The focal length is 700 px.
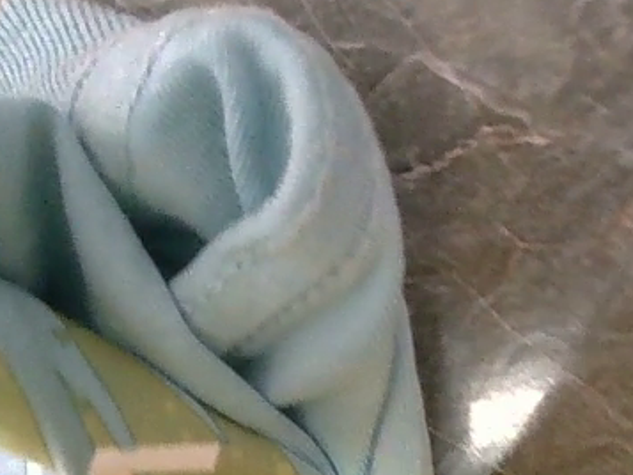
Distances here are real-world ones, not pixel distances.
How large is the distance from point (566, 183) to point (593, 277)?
0.010 metres

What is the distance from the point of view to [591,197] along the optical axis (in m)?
0.064

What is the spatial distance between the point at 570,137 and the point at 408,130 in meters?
0.016

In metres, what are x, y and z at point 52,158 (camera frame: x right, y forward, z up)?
(-0.027, 0.075, 0.008)

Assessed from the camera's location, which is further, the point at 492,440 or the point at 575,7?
the point at 492,440

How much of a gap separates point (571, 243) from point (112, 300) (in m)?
0.047

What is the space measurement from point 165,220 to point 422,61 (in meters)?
0.032

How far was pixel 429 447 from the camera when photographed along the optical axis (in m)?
0.081

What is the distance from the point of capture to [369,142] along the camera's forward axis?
6.8cm

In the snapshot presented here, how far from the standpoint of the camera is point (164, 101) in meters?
0.071

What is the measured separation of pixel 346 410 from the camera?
0.077 m

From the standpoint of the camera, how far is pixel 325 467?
7.9 centimetres

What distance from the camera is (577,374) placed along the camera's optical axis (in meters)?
0.072

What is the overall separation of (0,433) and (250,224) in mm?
30

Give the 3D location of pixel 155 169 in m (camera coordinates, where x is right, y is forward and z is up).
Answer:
(-0.016, 0.074, 0.007)

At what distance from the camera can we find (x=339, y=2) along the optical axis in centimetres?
6.7

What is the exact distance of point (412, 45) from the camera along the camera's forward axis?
0.215ft

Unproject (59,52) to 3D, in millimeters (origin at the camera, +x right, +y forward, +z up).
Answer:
(-28, 79, 20)
